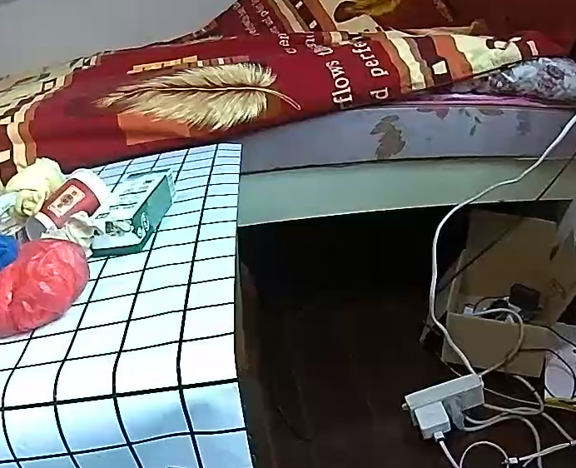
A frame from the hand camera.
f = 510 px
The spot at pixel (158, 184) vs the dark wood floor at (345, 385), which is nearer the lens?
The nearer one is the spot at pixel (158, 184).
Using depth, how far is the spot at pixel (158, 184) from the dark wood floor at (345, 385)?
approx 550 millimeters
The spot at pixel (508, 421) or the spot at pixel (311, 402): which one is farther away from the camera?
the spot at pixel (311, 402)
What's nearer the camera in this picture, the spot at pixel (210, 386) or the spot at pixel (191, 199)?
Looks like the spot at pixel (210, 386).
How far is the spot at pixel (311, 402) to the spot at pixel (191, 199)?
469 millimeters or so.
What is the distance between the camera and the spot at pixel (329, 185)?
Close to 905 millimeters.
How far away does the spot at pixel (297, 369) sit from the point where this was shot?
953 millimeters.
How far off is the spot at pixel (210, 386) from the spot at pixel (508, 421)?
Estimated: 649 millimeters.
